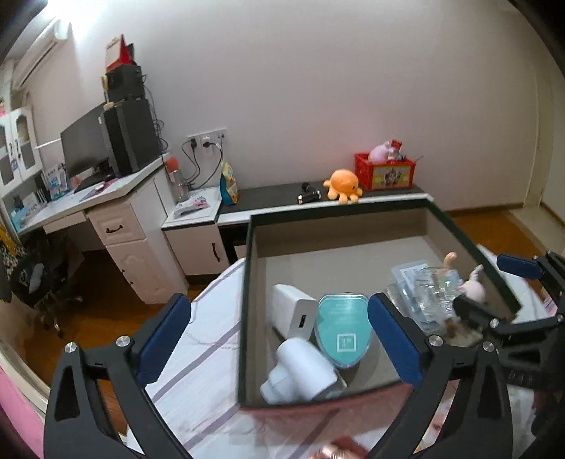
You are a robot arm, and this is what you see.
Comparing the point at (229, 369) and the point at (165, 340), the more distant object is the point at (229, 369).
In this image, the depth of the point at (264, 101) is roughly 1030mm.
Between the point at (156, 348) and the point at (416, 271), the greater distance from the camera belongs to the point at (416, 271).
